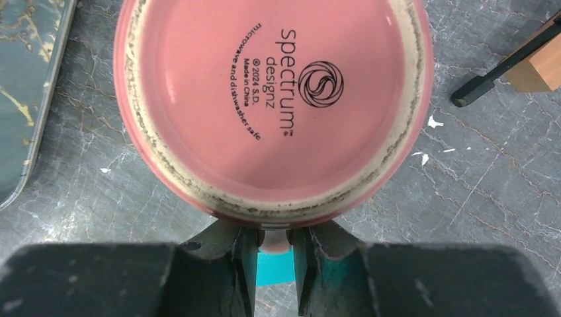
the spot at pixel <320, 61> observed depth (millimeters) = 72
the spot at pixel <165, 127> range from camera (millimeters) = 73
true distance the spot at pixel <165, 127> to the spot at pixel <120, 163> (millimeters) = 148
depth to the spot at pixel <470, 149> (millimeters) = 194
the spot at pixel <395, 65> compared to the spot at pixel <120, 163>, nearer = spot at pixel <395, 65>
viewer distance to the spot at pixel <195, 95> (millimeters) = 73
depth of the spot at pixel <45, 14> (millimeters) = 174
